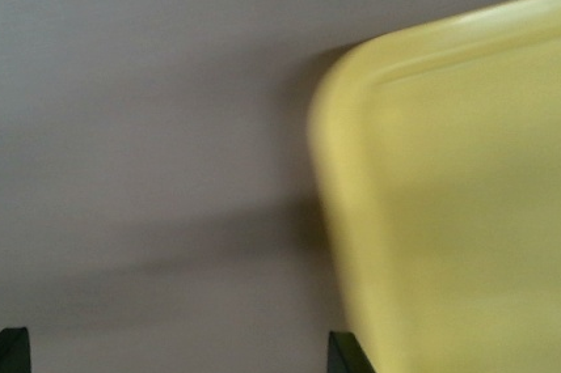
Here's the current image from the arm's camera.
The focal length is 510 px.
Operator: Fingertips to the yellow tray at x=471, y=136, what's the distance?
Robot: 16.6 centimeters away.
